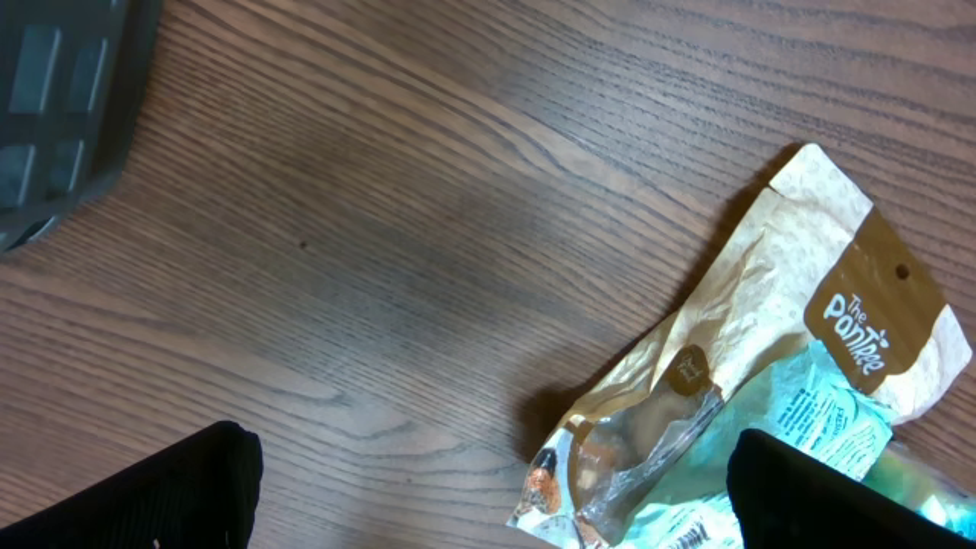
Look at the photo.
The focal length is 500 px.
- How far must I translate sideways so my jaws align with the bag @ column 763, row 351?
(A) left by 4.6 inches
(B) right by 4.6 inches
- (B)
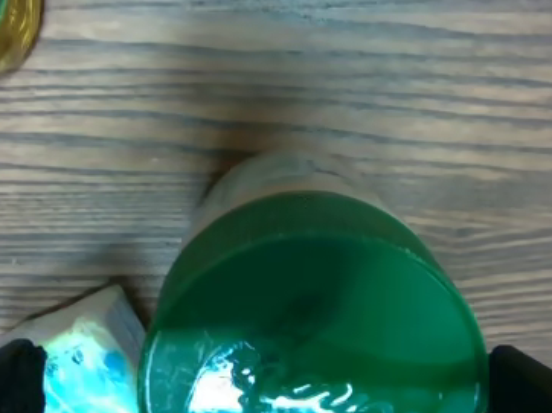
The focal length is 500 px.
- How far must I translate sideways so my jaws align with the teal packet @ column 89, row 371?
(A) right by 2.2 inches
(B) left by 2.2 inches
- (B)
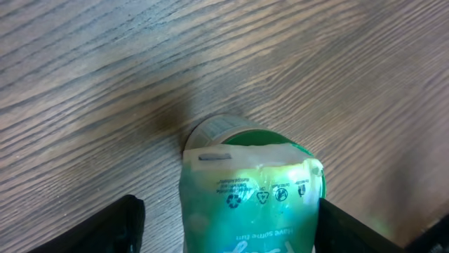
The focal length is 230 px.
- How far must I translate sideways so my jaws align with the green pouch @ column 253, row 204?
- right by 0.4 inches
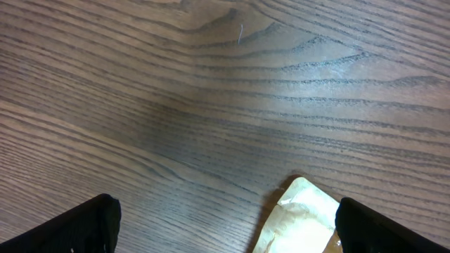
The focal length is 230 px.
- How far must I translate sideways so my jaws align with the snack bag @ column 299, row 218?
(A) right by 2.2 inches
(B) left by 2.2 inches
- (A)
